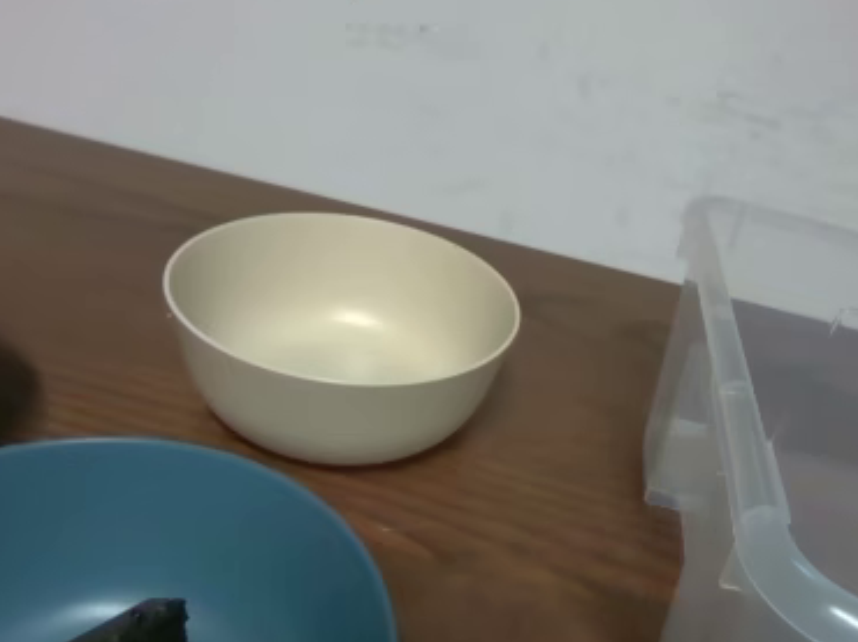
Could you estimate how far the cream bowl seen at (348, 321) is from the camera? 44 cm.
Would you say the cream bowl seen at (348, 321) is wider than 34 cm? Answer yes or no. No.
